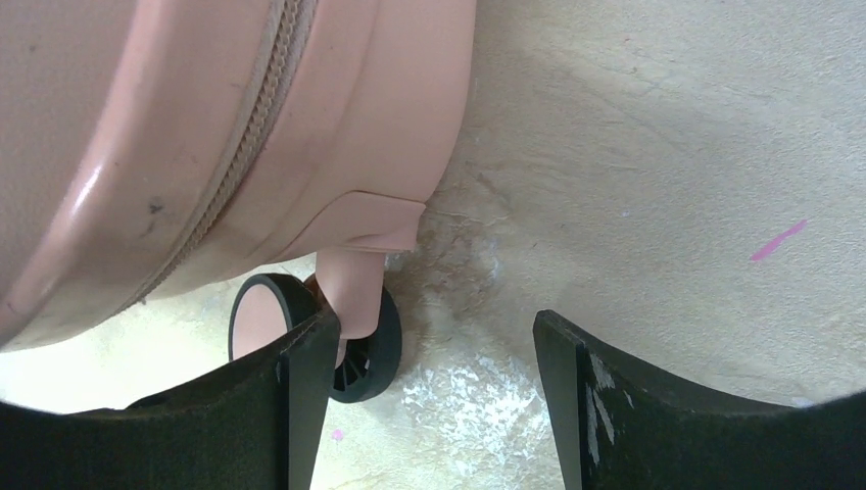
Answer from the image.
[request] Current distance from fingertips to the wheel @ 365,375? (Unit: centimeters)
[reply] 4.4 cm
